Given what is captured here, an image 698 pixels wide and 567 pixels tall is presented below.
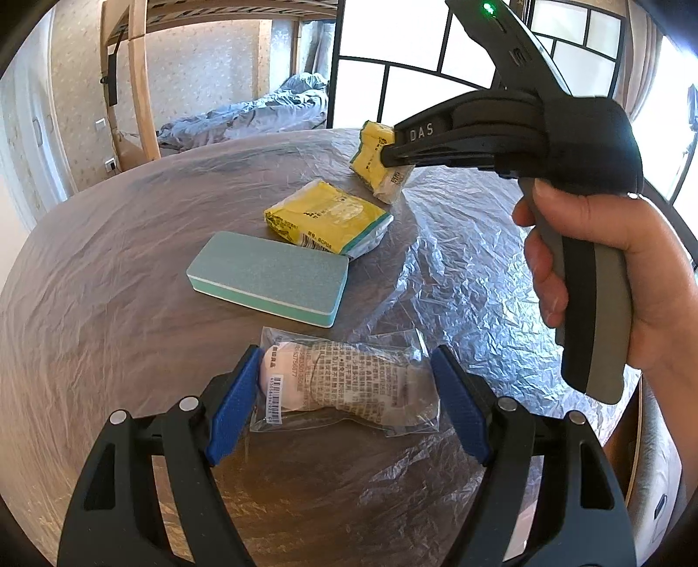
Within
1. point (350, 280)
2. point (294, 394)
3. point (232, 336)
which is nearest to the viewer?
point (294, 394)

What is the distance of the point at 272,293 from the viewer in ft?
0.439

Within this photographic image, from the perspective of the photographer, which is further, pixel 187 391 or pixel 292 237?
pixel 292 237

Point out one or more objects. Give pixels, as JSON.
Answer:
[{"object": "table", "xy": [109, 271]}]

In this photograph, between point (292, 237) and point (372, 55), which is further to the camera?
point (372, 55)

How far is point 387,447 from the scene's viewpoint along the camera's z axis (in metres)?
0.104

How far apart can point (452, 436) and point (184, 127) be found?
7.341 feet

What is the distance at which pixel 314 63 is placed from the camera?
91.63 inches

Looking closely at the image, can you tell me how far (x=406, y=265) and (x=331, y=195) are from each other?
0.242ft

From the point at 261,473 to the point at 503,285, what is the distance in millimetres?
193

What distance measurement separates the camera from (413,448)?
4.09 inches

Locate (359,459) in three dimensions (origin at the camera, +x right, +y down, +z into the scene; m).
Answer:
(0.006, 0.076, 0.100)

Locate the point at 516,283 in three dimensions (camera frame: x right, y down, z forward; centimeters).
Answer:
(13.2, -0.2, 17.9)

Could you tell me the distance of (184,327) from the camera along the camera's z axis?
13.0 centimetres

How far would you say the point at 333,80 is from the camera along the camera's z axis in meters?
0.953

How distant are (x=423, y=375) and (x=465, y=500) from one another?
2.78 inches

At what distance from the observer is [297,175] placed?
0.241 meters

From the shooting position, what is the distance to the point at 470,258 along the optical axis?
19.0 centimetres
